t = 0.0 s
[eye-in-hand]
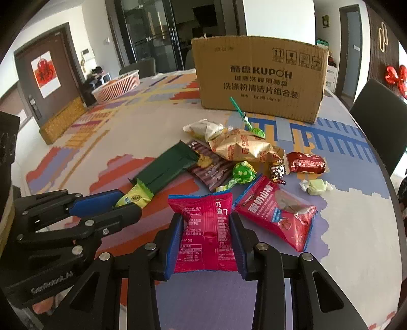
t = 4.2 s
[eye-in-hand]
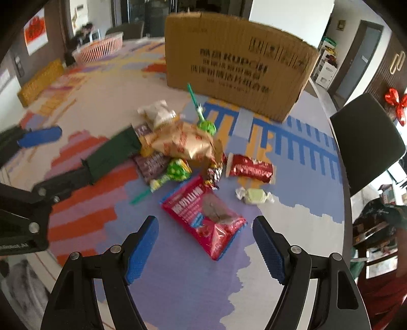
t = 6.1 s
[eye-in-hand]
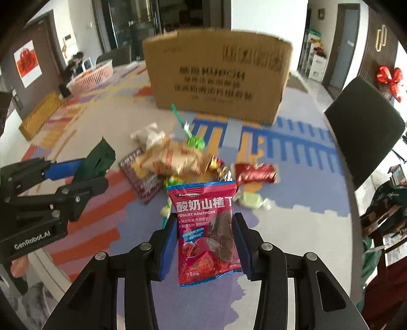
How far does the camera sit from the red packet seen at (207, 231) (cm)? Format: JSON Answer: {"answer_cm": 10.9}
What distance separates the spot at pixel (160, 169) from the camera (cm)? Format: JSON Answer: {"answer_cm": 16.8}
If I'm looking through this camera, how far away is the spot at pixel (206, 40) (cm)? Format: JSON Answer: {"answer_cm": 15.3}
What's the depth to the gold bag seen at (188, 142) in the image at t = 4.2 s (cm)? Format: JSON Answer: {"answer_cm": 15.5}
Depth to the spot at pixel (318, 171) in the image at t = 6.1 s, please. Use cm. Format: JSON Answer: {"answer_cm": 19.8}
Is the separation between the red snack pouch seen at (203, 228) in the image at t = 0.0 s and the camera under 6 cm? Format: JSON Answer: {"answer": false}
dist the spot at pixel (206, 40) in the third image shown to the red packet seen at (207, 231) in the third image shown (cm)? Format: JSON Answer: {"answer_cm": 22.6}
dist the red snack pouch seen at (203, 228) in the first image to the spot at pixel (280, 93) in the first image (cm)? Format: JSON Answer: {"answer_cm": 24.5}
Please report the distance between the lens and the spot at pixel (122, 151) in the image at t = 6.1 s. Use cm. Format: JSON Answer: {"answer_cm": 23.4}
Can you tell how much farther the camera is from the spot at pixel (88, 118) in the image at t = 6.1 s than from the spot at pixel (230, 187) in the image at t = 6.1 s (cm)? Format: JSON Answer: {"answer_cm": 19.8}
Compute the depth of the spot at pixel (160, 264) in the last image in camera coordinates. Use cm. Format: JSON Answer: {"answer_cm": 6.5}
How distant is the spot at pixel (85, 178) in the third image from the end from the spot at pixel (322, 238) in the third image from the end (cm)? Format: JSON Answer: {"answer_cm": 35.7}
